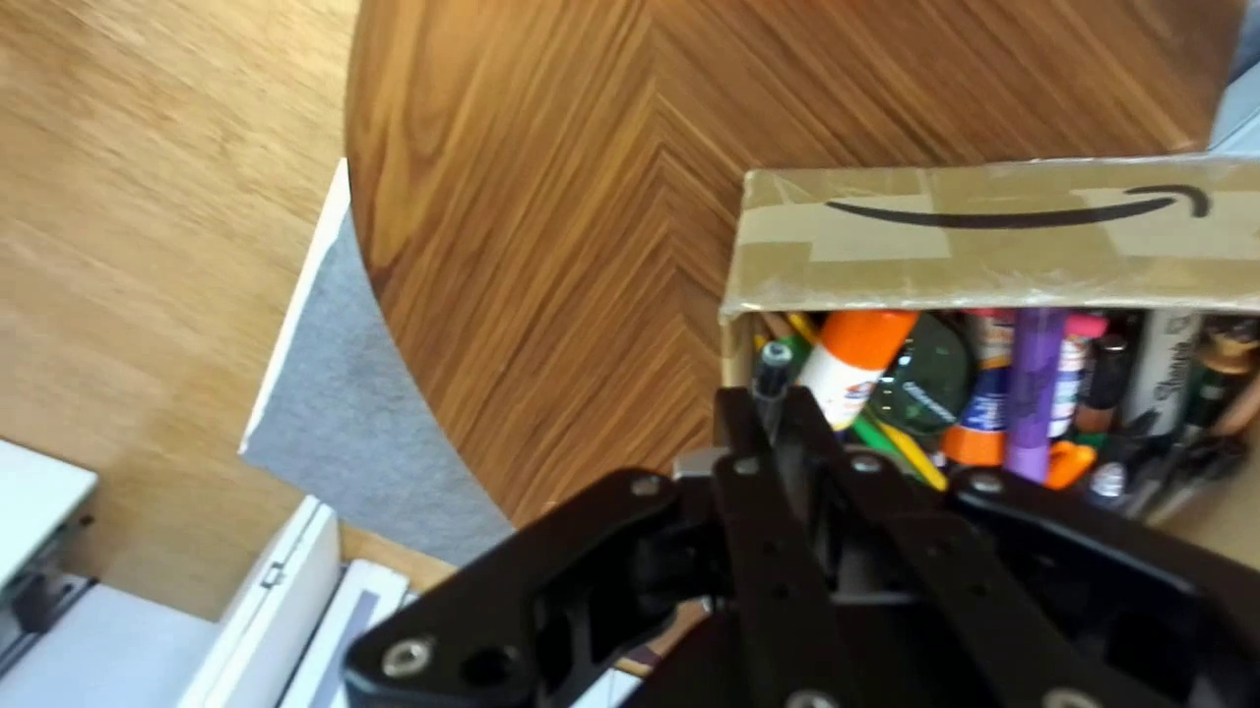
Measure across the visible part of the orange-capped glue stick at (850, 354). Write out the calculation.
Real size ≈ 2.6 cm
Edges: (819, 335), (881, 374)
Apparent size = √((881 - 819)² + (374 - 335)²) = 73 px
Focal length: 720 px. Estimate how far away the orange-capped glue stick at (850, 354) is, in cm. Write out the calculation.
Distance from the camera = focal length · real size / apparent size = 720 · 2.6 / 73 = 25.6 cm
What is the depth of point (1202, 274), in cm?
21.7
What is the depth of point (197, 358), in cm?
171.1
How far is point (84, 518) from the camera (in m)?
2.139
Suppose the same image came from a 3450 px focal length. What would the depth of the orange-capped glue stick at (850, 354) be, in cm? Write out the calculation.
Distance from the camera = focal length · real size / apparent size = 3450 · 2.6 / 73 = 122.9 cm
